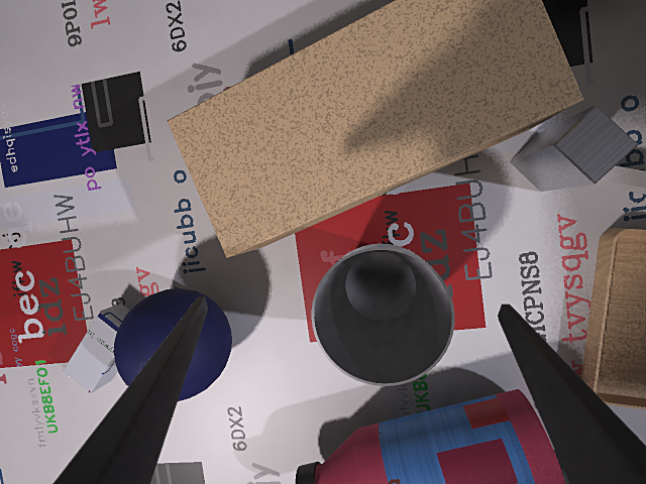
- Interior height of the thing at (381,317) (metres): 0.080
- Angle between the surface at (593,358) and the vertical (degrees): 2
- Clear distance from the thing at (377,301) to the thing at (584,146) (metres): 0.085
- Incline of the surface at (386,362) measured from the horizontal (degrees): 87
